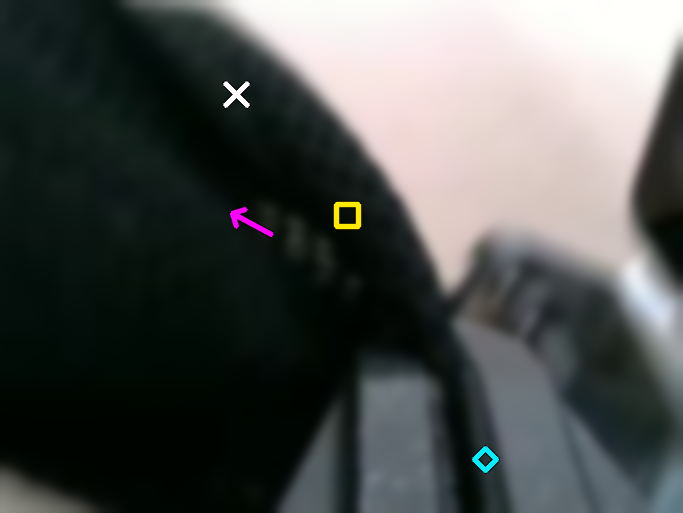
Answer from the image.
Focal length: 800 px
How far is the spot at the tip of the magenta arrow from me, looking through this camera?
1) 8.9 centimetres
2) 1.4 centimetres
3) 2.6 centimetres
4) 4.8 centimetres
1) 8.9 centimetres
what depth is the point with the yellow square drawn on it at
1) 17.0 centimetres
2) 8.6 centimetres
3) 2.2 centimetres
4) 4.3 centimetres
2) 8.6 centimetres
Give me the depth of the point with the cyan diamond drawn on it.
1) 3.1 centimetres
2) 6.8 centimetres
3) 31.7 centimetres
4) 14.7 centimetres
2) 6.8 centimetres
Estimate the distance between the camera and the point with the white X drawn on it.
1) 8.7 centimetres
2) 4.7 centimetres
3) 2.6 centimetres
1) 8.7 centimetres
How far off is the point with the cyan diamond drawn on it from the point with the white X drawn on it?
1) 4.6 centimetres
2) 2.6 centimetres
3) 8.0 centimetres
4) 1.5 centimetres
1) 4.6 centimetres
